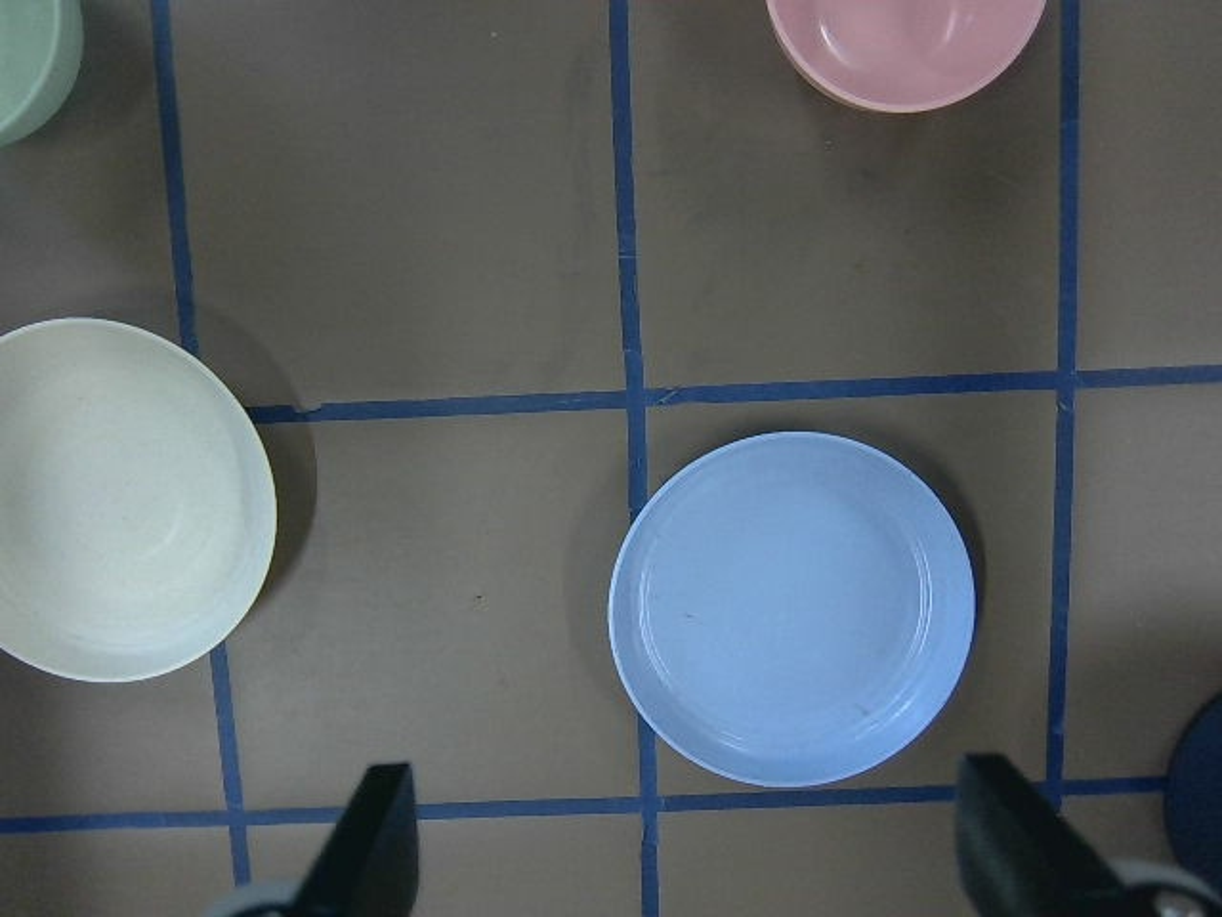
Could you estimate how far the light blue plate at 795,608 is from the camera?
It's 49.9 centimetres away.
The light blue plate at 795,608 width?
20.0 centimetres, roughly.
